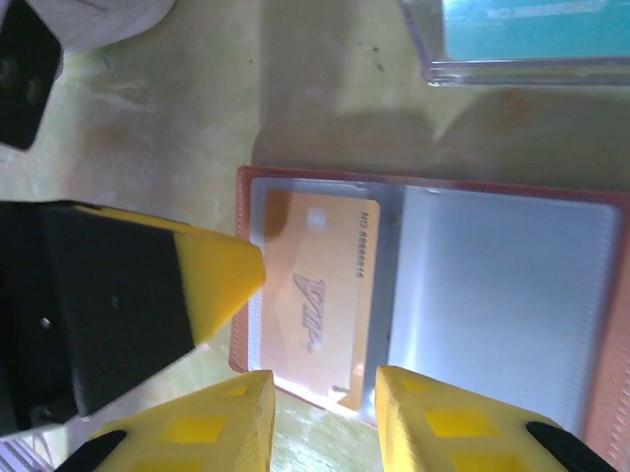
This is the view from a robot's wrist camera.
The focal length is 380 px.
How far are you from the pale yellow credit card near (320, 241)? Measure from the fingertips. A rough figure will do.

It measures 0.07 meters.

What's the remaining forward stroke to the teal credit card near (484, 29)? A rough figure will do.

0.05 meters ahead.

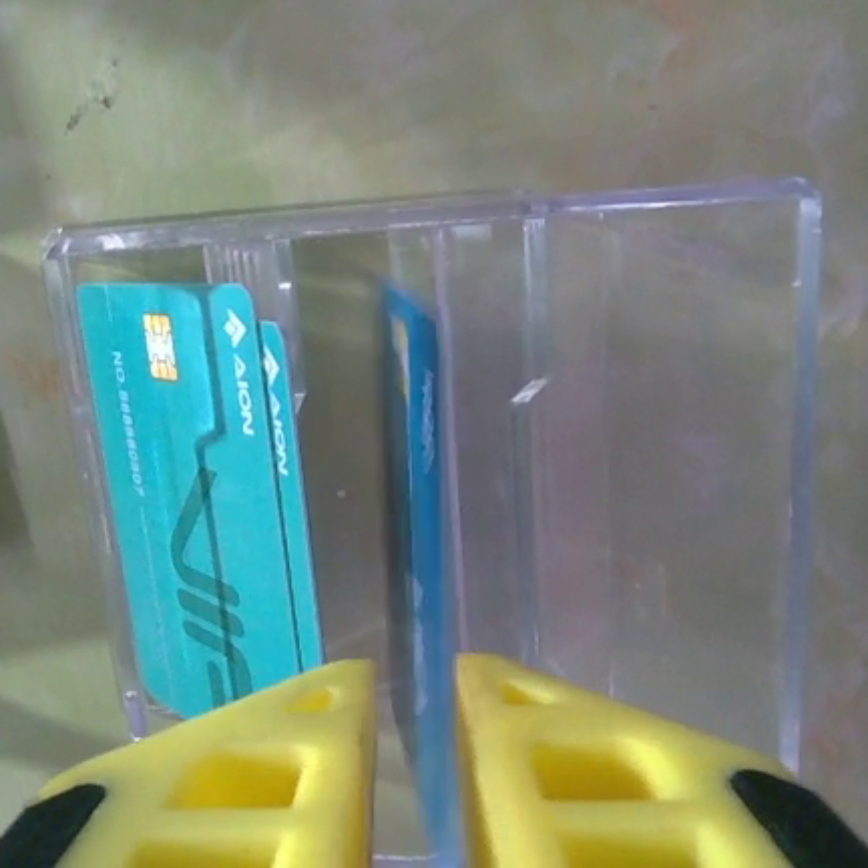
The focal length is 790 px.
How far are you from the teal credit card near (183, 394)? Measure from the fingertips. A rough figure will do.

It measures 0.06 meters.

